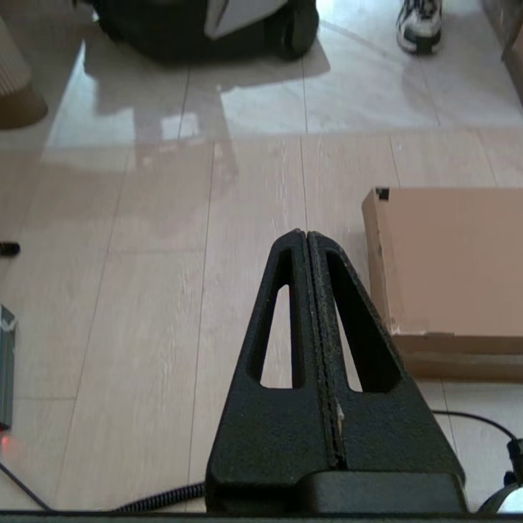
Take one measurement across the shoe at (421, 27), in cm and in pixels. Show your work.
Actual span ≈ 11.5 cm
Edges: (396, 27), (440, 27)
Apparent span = 440 − 396 = 44 px
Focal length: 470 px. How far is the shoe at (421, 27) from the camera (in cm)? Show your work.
Depth = focal length × actual span ÷ apparent span = 470 × 11.5 ÷ 44 = 122.8 cm
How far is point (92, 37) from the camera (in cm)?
139.3
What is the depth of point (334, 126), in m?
1.121
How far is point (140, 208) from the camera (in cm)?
102.0
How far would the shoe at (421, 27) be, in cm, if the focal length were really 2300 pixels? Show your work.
Depth = focal length × actual span ÷ apparent span = 2300 × 11.5 ÷ 44 = 601.1 cm
